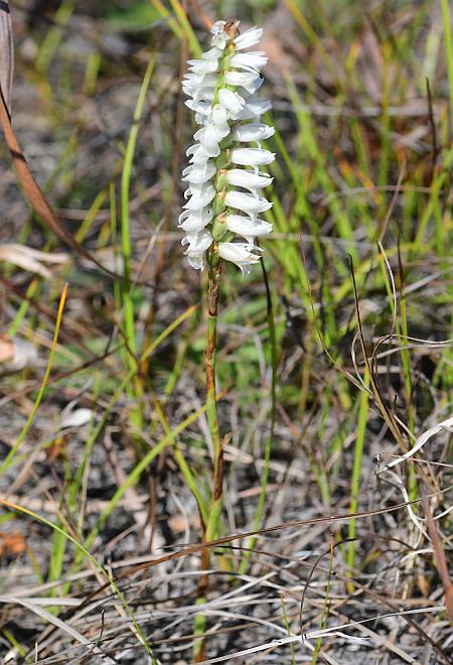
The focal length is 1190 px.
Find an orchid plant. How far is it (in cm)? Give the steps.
Pixel: (224, 197)
Opposite edges: (199, 656), (235, 21)
Apparent size = √((235 - 199)² + (656 - 21)²) = 636 px
Actual size ≈ 16.0 cm
Depth = focal length · actual size / apparent size = 1190 · 16.0 / 636 = 29.9 cm
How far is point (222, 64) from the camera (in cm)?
29.2
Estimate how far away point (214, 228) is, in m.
0.305
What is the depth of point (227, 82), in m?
0.290
